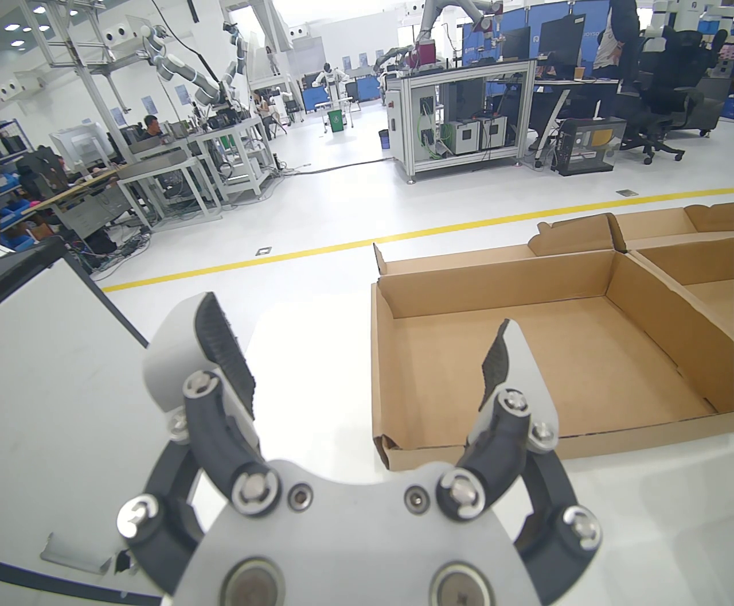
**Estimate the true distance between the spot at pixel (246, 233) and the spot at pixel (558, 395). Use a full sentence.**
The segment joining the spot at pixel (246, 233) and the spot at pixel (558, 395) has a length of 296 cm.

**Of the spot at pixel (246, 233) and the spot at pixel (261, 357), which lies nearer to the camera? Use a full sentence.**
Of the two, the spot at pixel (246, 233) and the spot at pixel (261, 357), the one nearest the camera is the spot at pixel (261, 357).

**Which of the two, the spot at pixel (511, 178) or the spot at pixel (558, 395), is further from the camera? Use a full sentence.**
Looking at the spot at pixel (511, 178) and the spot at pixel (558, 395), the one further back is the spot at pixel (511, 178).

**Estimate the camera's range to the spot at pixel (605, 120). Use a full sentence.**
Looking through the camera, the spot at pixel (605, 120) is about 228 cm away.

